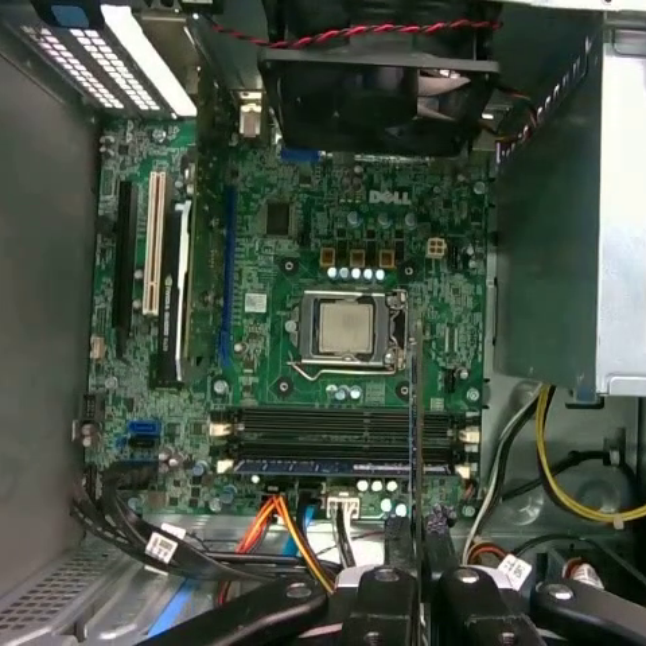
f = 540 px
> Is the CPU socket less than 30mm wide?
nope
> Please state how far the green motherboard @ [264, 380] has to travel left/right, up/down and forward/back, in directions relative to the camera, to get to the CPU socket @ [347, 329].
52mm to the right, 32mm up, 2mm back
